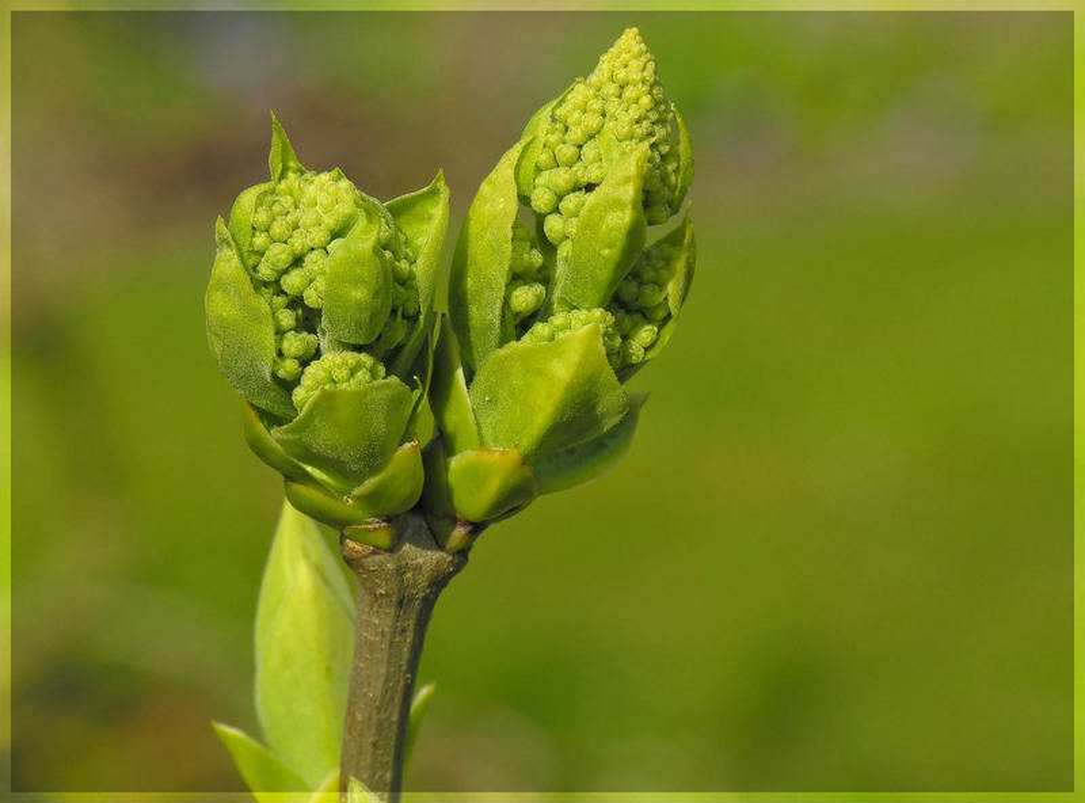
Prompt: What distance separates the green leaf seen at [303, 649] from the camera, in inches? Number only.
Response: 4.0

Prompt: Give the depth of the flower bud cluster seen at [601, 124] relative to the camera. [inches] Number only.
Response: 3.0

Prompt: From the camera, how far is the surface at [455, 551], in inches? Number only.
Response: 3.2

